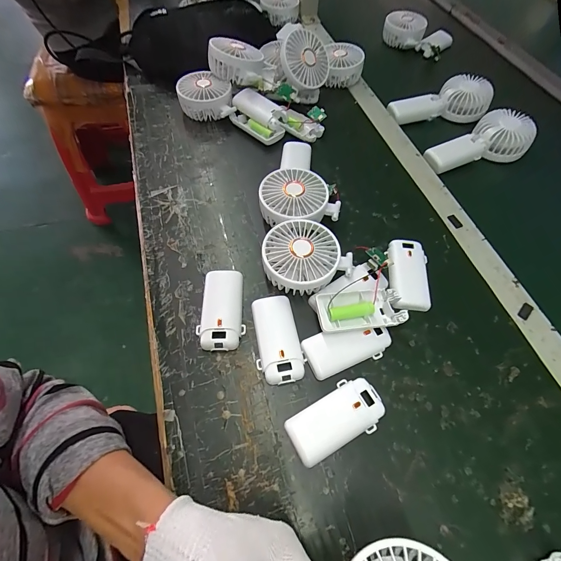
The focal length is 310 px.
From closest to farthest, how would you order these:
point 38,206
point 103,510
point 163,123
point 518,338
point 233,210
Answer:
point 103,510 → point 518,338 → point 233,210 → point 163,123 → point 38,206

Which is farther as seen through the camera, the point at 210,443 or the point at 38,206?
the point at 38,206

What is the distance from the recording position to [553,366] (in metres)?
0.339

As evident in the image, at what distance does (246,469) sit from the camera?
27.9cm

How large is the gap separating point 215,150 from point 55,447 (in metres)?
0.424

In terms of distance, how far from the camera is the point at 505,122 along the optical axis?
1.657ft

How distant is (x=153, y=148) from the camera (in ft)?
1.632

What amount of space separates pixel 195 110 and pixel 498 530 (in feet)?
2.139

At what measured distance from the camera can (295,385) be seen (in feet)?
1.040

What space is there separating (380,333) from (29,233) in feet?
5.440

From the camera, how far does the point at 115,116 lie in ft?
3.364

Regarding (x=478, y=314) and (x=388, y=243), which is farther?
(x=388, y=243)

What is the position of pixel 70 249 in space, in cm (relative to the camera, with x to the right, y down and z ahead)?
(-89.6, -13.3, 133.3)

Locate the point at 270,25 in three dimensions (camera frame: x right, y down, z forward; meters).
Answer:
(-0.022, -0.594, 0.728)

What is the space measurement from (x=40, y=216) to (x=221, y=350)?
1.565 metres

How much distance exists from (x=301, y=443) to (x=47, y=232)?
158.3 cm

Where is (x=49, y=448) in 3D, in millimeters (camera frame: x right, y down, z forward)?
(-182, 133, 247)

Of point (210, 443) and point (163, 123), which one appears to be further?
point (163, 123)

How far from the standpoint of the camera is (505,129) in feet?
1.652

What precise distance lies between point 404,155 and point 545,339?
32.1 cm

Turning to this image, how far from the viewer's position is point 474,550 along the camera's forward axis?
0.258m

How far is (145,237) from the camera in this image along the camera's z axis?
0.405 m

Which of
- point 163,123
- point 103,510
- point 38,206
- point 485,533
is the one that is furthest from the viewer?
point 38,206
